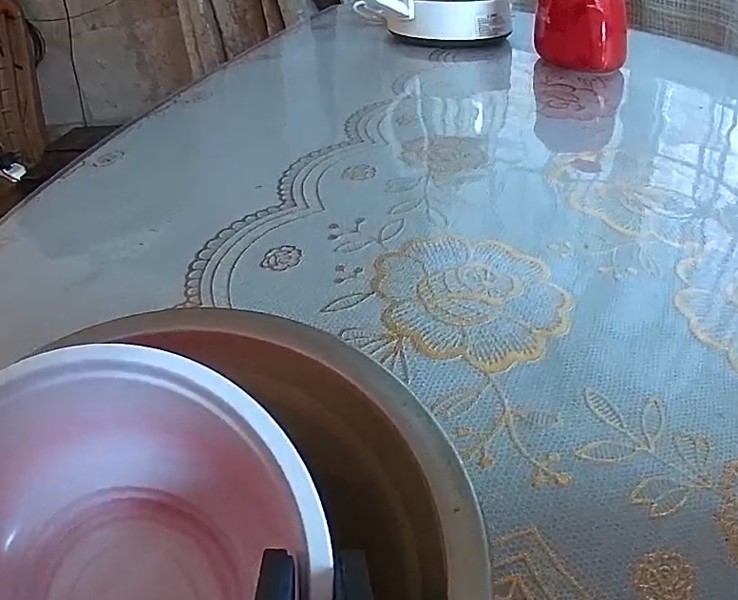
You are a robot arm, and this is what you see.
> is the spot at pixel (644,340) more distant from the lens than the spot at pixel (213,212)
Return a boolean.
false
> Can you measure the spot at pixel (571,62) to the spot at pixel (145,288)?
Roughly 43.1 cm.
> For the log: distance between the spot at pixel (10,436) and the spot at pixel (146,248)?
Somewhere around 19.2 cm.
